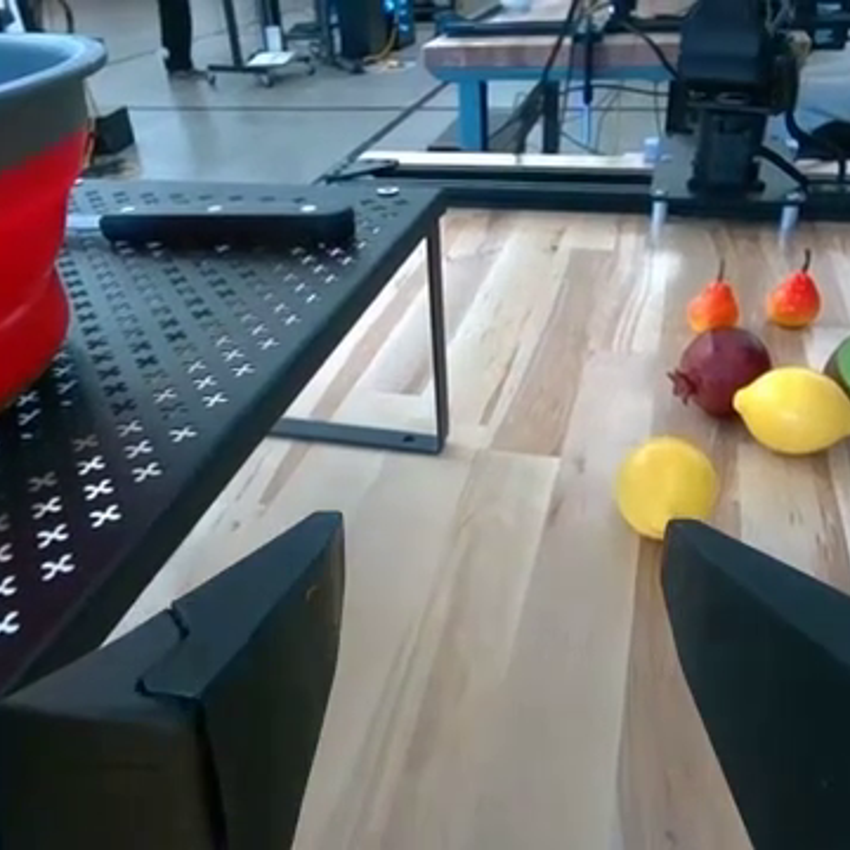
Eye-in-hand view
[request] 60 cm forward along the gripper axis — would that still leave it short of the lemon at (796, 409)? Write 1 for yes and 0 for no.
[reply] 0
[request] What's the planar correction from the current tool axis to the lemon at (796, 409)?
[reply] 6.4 in right and 2.4 in down
